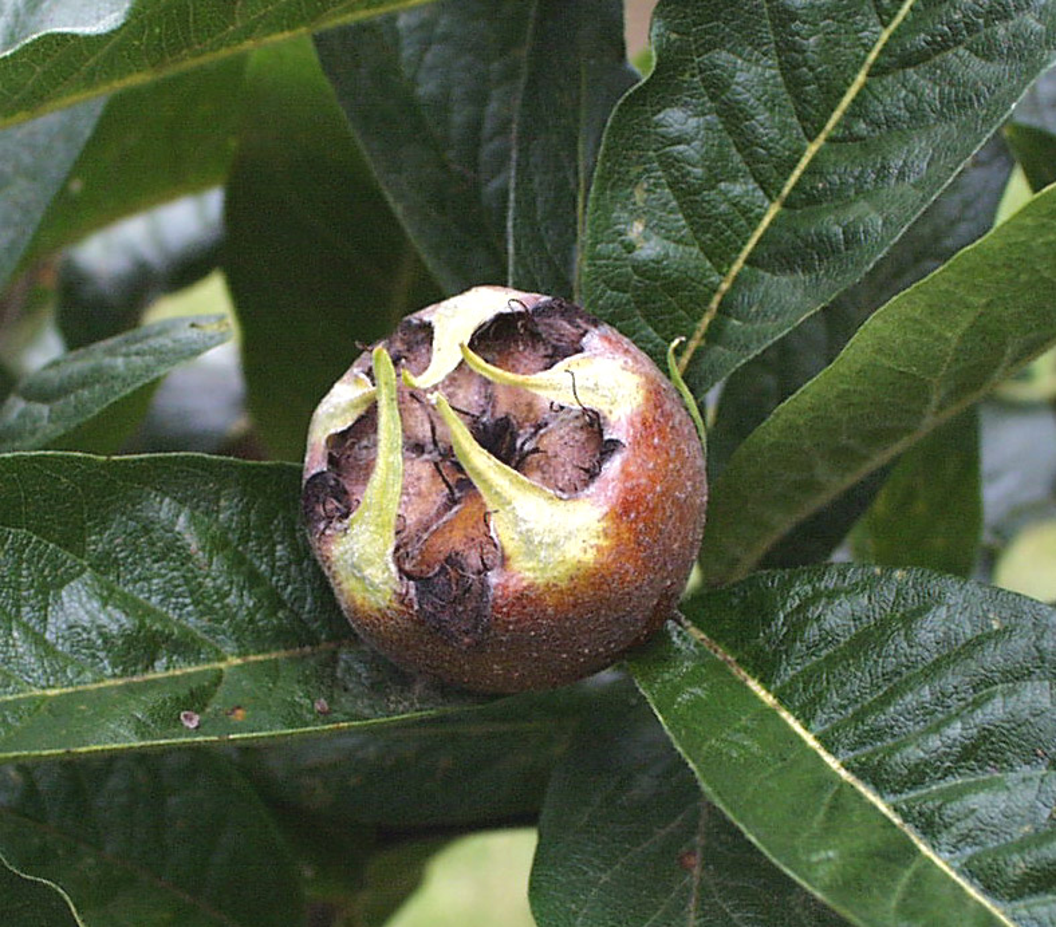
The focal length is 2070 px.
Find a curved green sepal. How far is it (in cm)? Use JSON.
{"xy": [377, 508], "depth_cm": 16.4}
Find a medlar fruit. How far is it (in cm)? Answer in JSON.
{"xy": [504, 492], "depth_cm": 16.1}
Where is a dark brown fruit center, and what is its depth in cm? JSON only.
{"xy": [441, 481], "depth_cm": 16.8}
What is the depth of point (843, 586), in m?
0.18
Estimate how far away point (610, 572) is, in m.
0.17
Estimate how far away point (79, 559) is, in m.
0.18
